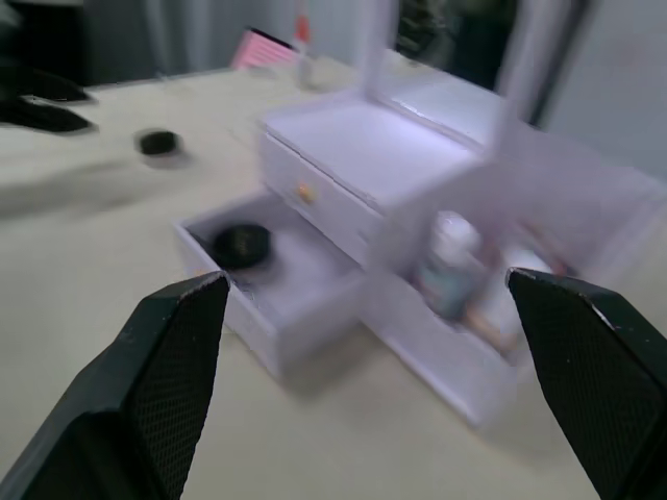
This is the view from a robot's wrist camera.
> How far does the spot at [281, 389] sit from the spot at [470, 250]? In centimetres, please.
16.5
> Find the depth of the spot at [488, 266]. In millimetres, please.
284
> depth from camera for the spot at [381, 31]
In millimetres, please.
380
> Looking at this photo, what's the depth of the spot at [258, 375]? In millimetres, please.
306
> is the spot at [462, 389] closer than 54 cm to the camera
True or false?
true
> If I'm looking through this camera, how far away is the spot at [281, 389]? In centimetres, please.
30.0
